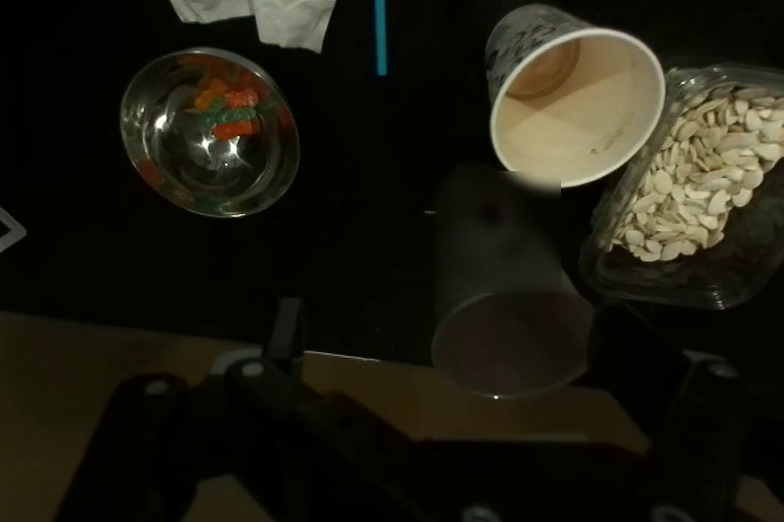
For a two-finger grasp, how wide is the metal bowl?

0.116 m.

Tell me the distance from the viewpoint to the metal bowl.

0.394 m.

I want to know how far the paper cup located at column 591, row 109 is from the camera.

0.343 m.

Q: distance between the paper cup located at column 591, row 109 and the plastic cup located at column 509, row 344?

0.163 m.

